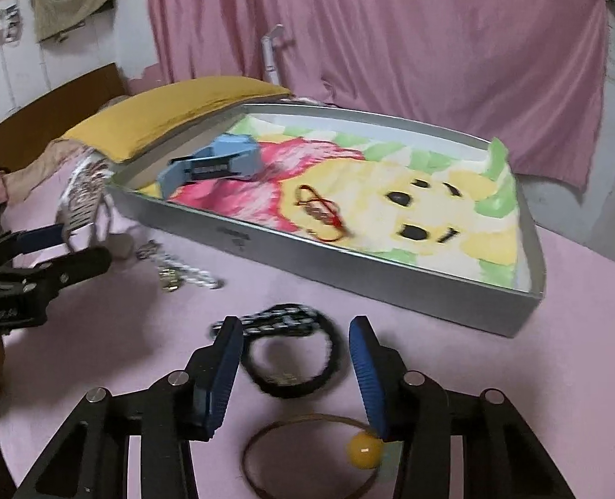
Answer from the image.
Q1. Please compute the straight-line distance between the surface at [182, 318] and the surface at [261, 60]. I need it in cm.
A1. 146.3

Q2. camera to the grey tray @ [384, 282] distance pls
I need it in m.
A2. 0.143

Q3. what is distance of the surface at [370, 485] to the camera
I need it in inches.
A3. 3.5

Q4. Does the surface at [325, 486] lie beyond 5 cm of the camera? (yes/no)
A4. Yes.

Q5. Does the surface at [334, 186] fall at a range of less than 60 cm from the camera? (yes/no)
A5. Yes.

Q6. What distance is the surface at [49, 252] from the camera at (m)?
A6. 0.208

